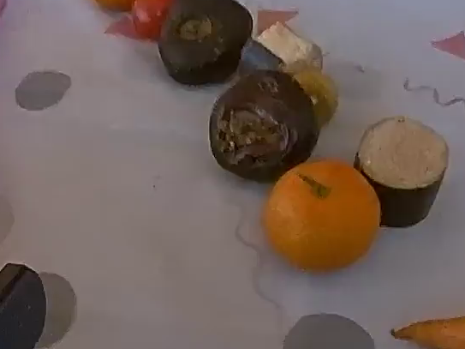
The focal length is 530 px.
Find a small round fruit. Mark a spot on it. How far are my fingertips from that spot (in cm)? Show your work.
Where the fingertips would meet: at (263, 254), depth ≈ 12.9 cm
Small round fruit: at (321, 218), depth ≈ 16.6 cm
Forward = object depth - fingertip depth = 16.6 - 12.9 = 3.7 cm
Right of the fingertips ≈ 1.9 cm
Down from the fingertips ≈ -0.2 cm
Straight-line distance = sqrt(forward^2 + right^2 + down^2) = sqrt(3.7^2 + 1.9^2 + (-0.2)^2) = 4.2 cm
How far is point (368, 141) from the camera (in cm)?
19.6
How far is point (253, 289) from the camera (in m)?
0.177
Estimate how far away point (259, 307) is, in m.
0.172
